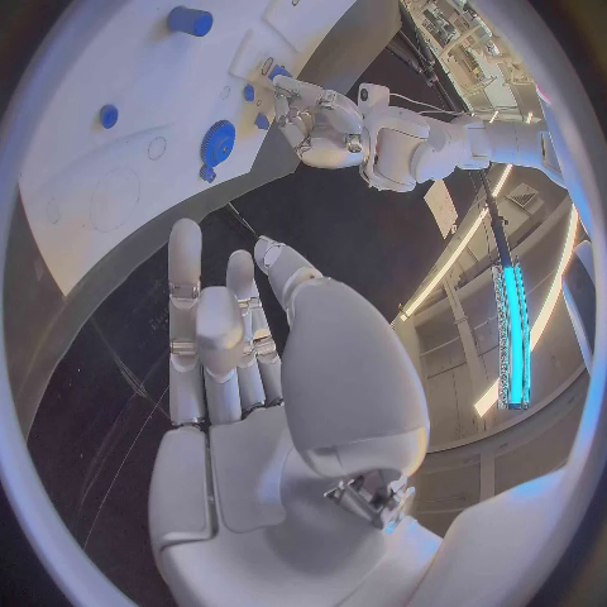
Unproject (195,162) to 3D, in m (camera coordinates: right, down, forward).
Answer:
(-0.147, -0.162, 0.187)

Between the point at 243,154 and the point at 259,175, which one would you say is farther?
the point at 259,175

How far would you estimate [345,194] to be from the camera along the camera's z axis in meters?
0.91

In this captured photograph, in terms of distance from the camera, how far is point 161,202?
175 millimetres

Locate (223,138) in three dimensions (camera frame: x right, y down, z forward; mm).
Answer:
(-103, -184, 182)

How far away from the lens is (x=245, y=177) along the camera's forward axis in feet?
1.21

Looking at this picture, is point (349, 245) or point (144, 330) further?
point (349, 245)

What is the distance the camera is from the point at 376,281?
1.04 meters

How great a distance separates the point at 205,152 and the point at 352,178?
36.83 inches

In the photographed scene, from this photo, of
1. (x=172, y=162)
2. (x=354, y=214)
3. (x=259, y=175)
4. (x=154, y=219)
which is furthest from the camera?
(x=354, y=214)

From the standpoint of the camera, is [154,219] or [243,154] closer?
[154,219]

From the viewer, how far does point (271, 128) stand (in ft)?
0.95

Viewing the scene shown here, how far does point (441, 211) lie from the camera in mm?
847

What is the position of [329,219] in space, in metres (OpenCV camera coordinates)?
(0.193, -0.406, 0.969)

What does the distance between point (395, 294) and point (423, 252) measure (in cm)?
30.8

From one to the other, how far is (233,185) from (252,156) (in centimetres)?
6.9

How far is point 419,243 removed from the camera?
3.079 ft

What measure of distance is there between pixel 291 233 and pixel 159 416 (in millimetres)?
1011

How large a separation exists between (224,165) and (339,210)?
32.67 inches

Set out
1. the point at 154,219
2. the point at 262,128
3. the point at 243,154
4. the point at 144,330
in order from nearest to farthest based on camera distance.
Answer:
the point at 154,219 → the point at 262,128 → the point at 243,154 → the point at 144,330

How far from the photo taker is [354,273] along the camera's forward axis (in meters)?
1.04

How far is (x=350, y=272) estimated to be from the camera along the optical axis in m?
1.04

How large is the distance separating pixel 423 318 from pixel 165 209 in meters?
3.45
